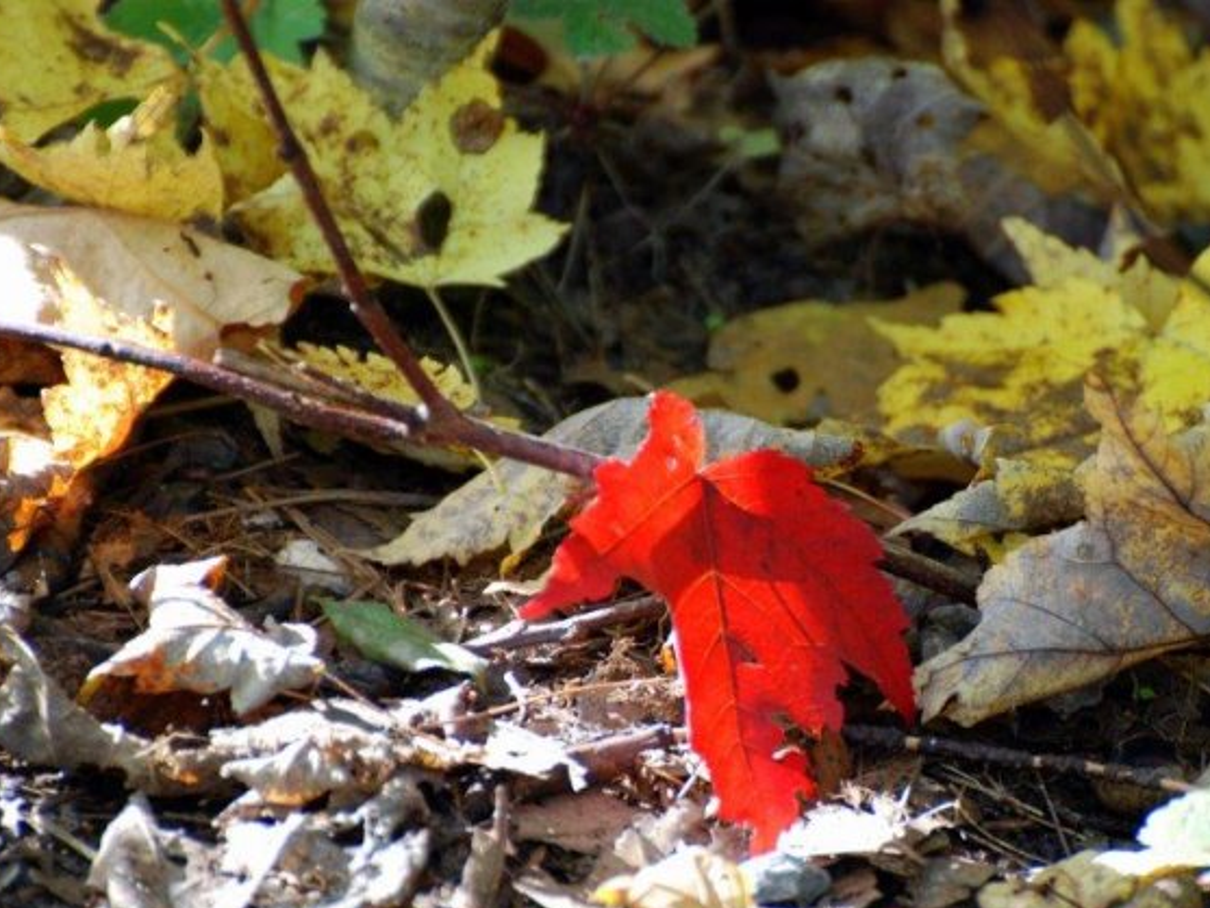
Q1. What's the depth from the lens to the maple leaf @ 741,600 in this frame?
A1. Seen from the camera, the maple leaf @ 741,600 lies at a depth of 44.7 cm.

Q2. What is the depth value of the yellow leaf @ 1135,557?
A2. The image puts the yellow leaf @ 1135,557 at a depth of 47.0 cm.

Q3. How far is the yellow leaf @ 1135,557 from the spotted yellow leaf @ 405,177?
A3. The distance from the yellow leaf @ 1135,557 to the spotted yellow leaf @ 405,177 is 18.1 cm.

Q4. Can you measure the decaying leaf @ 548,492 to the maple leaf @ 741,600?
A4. Measured in 3D, the distance from the decaying leaf @ 548,492 to the maple leaf @ 741,600 is 6.4 cm.

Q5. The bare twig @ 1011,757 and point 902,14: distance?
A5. The straight-line distance between the bare twig @ 1011,757 and point 902,14 is 30.7 cm.

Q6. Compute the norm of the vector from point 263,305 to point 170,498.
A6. The Euclidean distance from point 263,305 to point 170,498 measures 4.3 cm.

